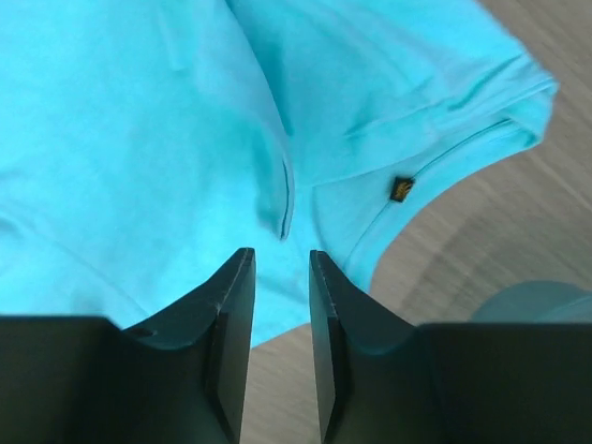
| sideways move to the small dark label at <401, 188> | right 8 cm |
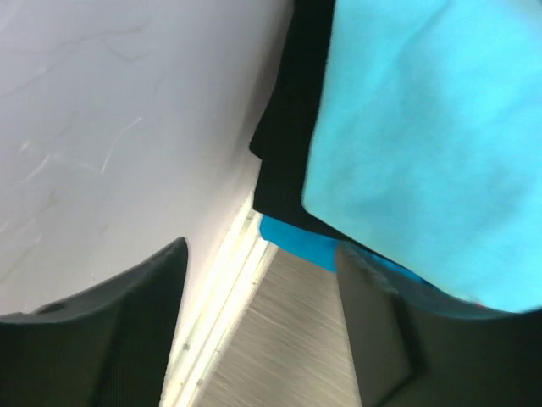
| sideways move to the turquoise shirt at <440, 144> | right 8 cm |
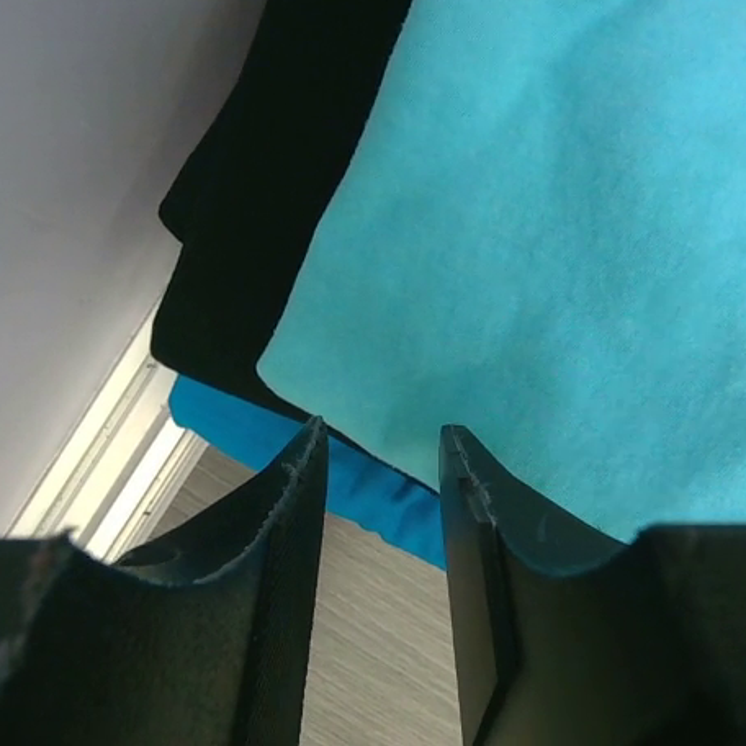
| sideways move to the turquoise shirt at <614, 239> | right 5 cm |
